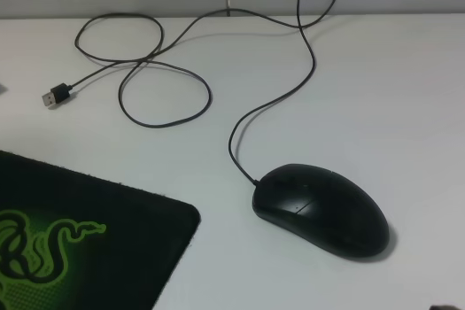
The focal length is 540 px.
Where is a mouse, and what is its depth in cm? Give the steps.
Pixel: (306, 199)
Opposite edges: (263, 177), (388, 240)
Size in the image = √((388 − 263)² + (240 − 177)²) = 140 px
Actual size ≈ 11.0 cm
Depth = focal length × actual size / size in the image = 540 × 11.0 / 140 = 42.4 cm
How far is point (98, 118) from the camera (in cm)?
55.4
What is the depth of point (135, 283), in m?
0.424
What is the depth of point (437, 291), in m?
0.399
